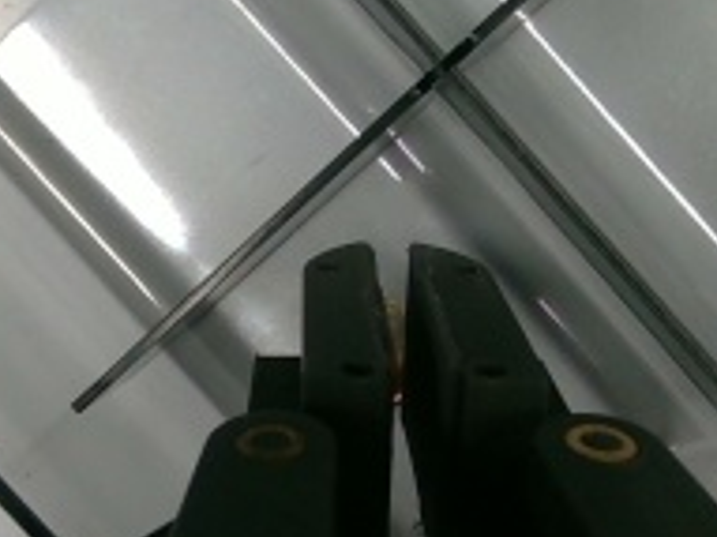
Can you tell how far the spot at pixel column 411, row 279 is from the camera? Around 0.105 m.
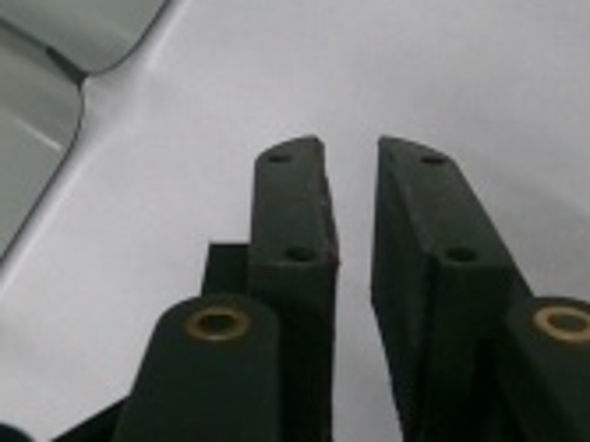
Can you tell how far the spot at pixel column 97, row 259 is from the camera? Around 0.144 m.
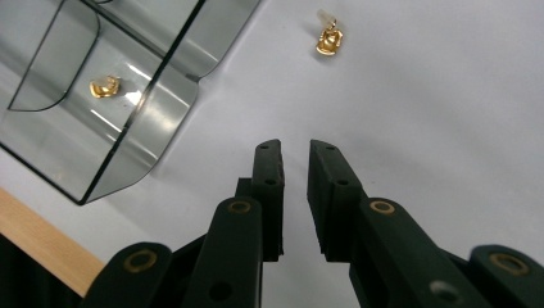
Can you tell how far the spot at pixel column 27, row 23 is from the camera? Around 0.142 m.
